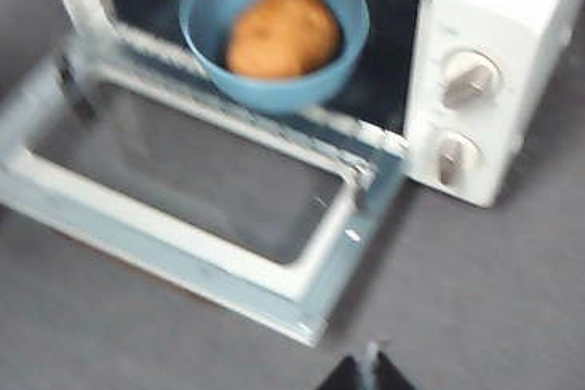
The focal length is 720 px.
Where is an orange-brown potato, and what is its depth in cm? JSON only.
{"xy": [285, 35], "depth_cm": 45.9}
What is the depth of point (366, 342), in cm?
50.8
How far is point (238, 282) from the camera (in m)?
0.473
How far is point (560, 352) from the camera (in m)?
0.509
